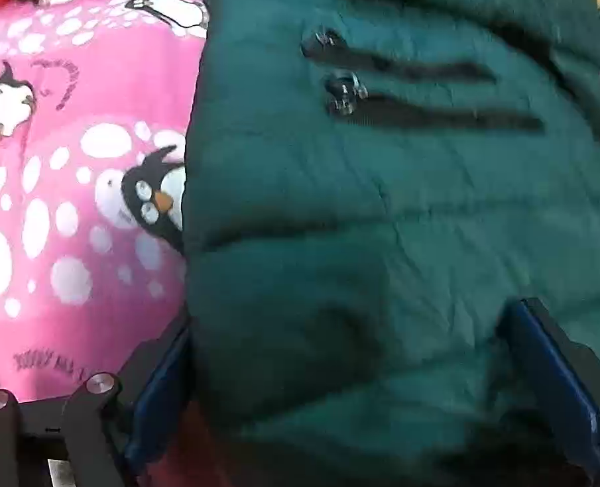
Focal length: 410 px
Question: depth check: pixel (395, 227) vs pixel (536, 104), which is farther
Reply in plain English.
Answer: Pixel (536, 104) is further.

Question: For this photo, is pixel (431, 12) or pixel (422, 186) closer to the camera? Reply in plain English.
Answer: Pixel (422, 186) is in front.

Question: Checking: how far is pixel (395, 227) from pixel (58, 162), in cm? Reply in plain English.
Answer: It comes to 12.1cm.

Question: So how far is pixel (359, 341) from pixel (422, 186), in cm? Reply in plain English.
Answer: Somewhere around 5.8cm.

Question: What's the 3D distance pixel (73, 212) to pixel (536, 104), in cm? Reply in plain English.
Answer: I'd say 22.2cm.

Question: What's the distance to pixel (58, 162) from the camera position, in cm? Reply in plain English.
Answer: Close to 13.0cm.

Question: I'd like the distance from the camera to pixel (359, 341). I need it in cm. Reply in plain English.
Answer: It's about 9.7cm away.

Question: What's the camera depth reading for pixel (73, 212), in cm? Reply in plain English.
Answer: Pixel (73, 212) sits about 12.2cm away.

